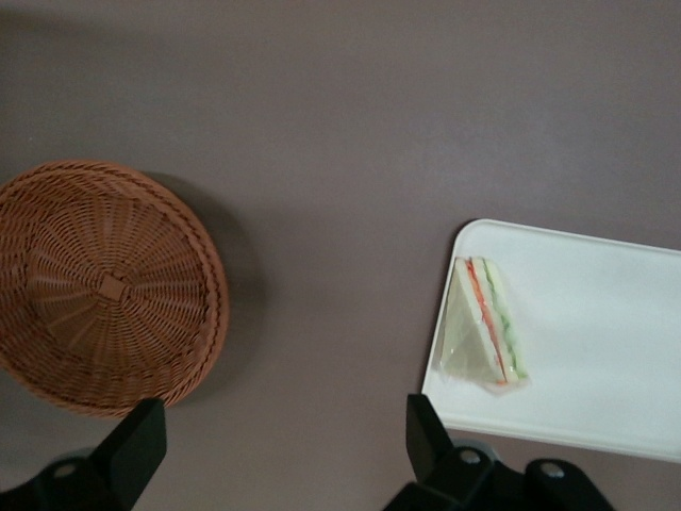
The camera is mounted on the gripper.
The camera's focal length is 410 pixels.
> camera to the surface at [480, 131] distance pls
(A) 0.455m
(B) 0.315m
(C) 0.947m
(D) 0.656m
(A) 0.455m
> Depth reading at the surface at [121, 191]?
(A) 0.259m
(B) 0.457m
(B) 0.457m
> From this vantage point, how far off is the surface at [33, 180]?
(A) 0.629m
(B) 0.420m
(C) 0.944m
(B) 0.420m
